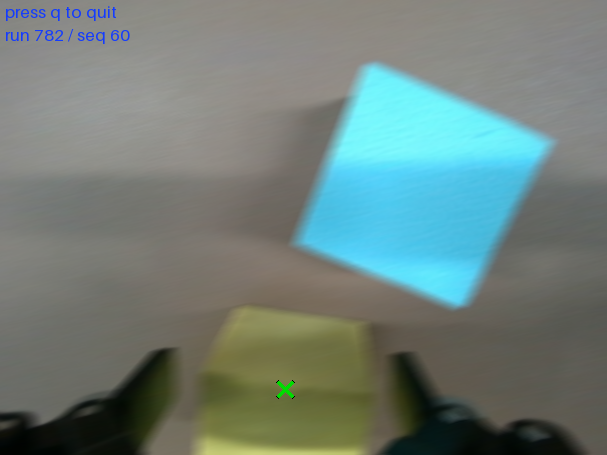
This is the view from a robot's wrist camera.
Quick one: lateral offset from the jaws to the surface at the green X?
Right 0.3 cm.
